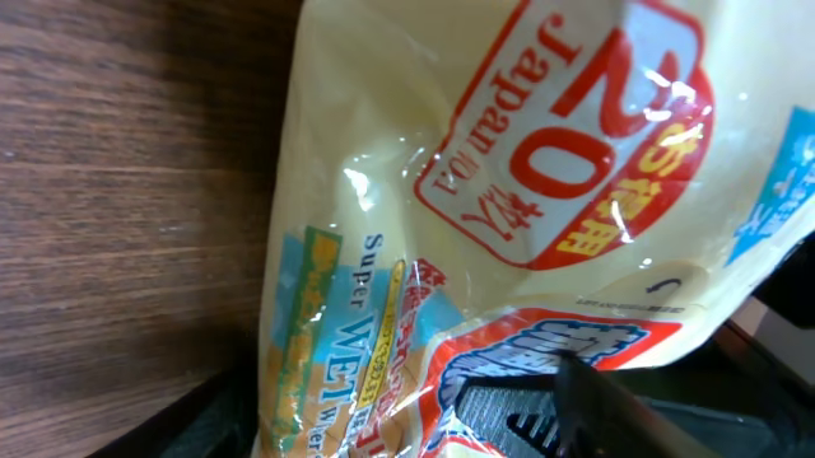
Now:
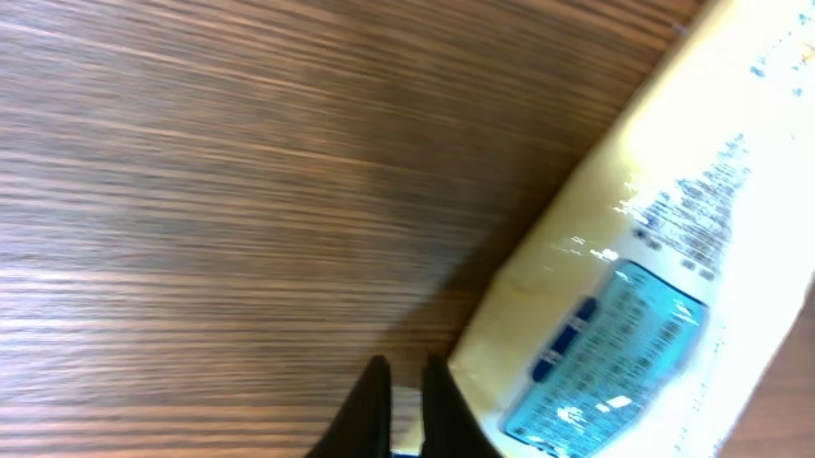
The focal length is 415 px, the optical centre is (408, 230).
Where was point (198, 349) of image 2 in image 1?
out of view
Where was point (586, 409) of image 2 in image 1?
out of view
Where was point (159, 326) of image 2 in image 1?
out of view
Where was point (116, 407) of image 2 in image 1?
out of view
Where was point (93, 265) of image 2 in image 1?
out of view
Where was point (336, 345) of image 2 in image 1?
out of view
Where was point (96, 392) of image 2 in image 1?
out of view
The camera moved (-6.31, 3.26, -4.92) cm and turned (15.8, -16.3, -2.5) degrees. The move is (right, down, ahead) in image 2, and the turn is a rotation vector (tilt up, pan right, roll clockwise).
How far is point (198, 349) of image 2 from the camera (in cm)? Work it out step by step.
Match in image 1: out of view, so can't triangulate
Depth by eye ~ 10.8 cm
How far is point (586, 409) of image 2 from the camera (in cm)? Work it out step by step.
Match in image 1: out of view, so can't triangulate
Depth by eye ~ 11.6 cm
